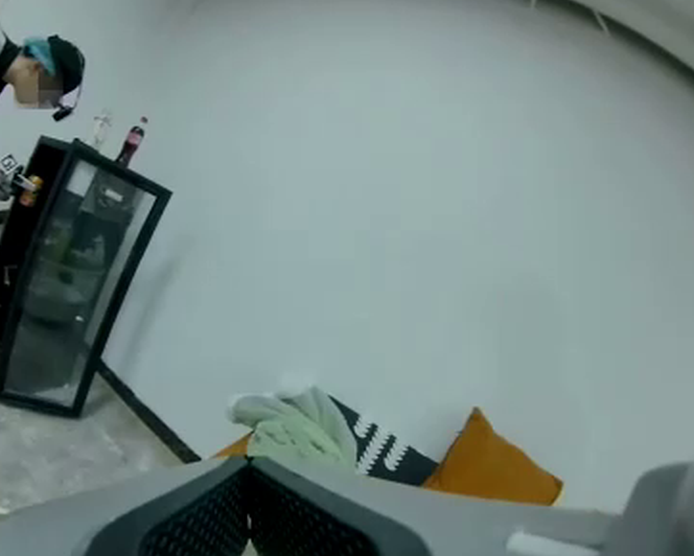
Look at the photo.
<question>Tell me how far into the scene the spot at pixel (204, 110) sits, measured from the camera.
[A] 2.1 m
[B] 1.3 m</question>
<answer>[B] 1.3 m</answer>
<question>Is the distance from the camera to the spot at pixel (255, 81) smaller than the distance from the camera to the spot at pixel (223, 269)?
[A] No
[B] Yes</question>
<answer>[A] No</answer>
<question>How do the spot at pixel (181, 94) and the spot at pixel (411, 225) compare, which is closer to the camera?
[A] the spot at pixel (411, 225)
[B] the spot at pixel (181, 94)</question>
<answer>[A] the spot at pixel (411, 225)</answer>
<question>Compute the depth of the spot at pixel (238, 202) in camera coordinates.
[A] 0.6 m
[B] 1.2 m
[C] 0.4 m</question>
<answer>[B] 1.2 m</answer>
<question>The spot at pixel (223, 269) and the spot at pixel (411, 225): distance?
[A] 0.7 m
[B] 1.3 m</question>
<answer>[A] 0.7 m</answer>
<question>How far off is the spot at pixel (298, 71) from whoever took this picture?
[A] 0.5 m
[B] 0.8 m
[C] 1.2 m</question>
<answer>[C] 1.2 m</answer>
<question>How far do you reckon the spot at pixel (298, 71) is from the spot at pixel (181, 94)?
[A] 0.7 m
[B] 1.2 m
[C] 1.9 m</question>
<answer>[A] 0.7 m</answer>
